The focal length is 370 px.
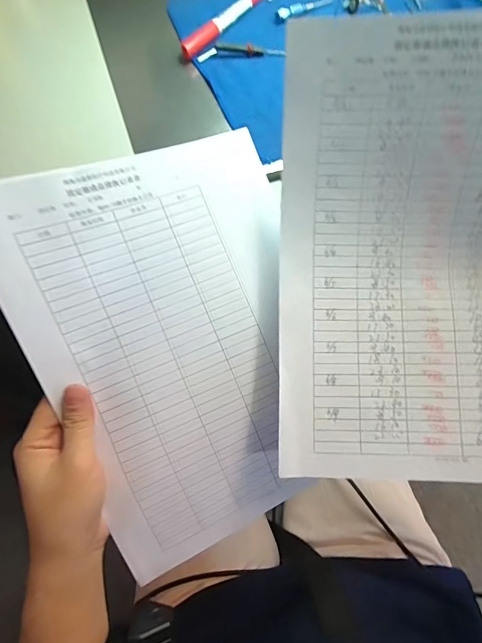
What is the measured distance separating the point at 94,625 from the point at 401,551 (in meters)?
0.311

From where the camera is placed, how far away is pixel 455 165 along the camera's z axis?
24.3 cm

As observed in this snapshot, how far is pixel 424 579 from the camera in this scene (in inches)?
14.59

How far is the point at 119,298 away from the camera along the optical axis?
0.275m

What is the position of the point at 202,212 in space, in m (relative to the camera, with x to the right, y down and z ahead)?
(-0.030, -0.084, 0.289)

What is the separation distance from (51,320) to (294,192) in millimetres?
189

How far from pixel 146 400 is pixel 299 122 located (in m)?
0.219

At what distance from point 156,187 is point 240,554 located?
39.5cm

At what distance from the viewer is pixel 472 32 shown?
0.205 metres

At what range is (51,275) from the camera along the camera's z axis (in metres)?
0.257

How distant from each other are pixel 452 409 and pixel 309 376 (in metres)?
0.100

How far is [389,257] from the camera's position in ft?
0.864

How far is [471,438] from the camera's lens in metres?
0.237

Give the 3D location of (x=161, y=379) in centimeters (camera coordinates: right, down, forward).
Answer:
(-5.9, 4.3, 27.2)

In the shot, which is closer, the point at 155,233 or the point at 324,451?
the point at 324,451

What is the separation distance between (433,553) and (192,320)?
388mm

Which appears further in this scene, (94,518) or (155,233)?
(155,233)

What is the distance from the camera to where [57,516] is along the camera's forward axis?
9.01 inches

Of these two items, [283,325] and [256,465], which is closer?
[283,325]

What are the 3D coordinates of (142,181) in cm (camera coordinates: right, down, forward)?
(-7.2, -10.2, 27.9)

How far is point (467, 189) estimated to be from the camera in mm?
247
